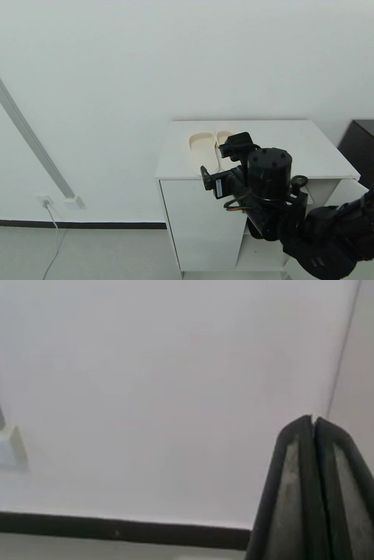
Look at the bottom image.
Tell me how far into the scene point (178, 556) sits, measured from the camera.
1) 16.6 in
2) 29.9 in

2

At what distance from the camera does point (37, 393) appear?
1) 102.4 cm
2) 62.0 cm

2

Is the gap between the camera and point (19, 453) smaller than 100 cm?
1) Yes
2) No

1

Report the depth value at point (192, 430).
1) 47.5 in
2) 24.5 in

2

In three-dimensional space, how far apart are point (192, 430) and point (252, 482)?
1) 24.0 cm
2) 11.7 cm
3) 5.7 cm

2

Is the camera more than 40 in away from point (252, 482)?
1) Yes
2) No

2

